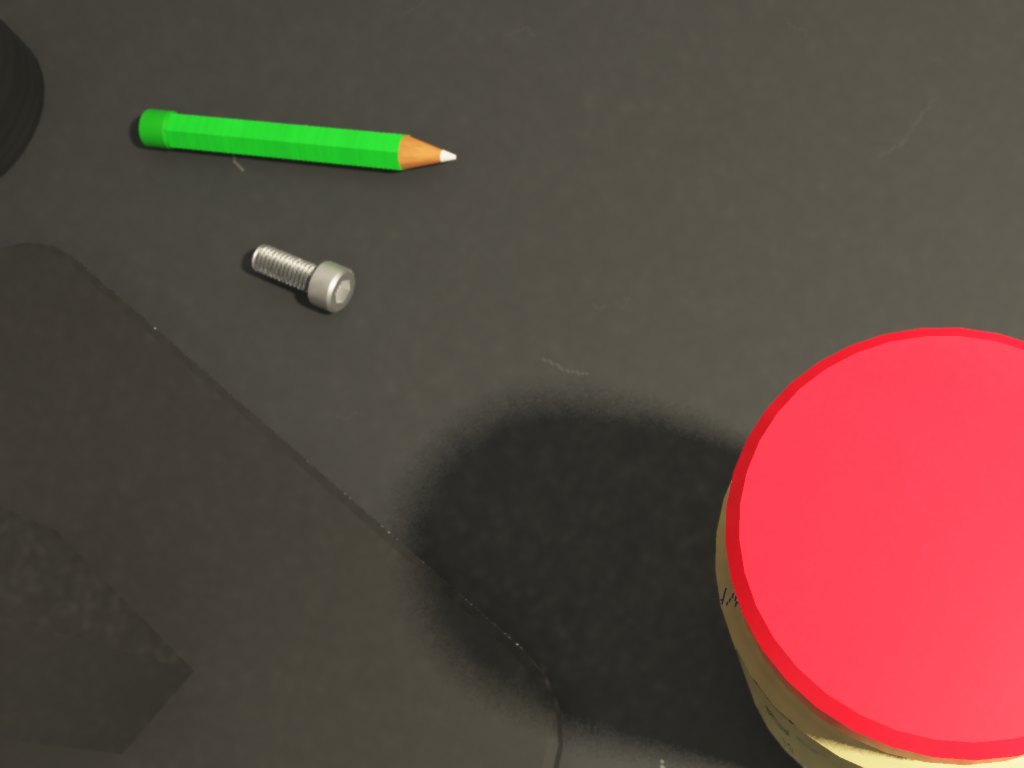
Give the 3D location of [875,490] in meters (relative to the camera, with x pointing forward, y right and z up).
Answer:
(0.169, 0.049, -0.014)

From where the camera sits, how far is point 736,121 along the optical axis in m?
0.33

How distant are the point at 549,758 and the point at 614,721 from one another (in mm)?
18

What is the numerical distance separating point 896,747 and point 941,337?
0.183ft

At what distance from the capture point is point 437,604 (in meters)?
0.29

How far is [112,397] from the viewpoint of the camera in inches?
12.88

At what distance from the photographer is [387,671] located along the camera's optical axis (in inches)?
11.27

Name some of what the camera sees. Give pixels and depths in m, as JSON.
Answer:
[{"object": "bolt", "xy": [307, 277], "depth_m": 0.328}]

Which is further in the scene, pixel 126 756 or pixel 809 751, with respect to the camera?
pixel 126 756

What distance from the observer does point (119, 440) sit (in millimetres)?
322

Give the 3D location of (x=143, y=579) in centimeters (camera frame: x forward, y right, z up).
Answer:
(30.7, -9.1, -4.8)

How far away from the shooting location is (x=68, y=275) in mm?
344

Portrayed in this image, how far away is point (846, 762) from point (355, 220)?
0.688ft

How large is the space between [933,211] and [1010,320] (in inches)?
1.31

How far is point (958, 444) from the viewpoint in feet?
0.55

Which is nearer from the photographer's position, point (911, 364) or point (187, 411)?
point (911, 364)

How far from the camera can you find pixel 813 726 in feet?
0.58

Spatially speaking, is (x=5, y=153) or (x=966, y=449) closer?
(x=966, y=449)
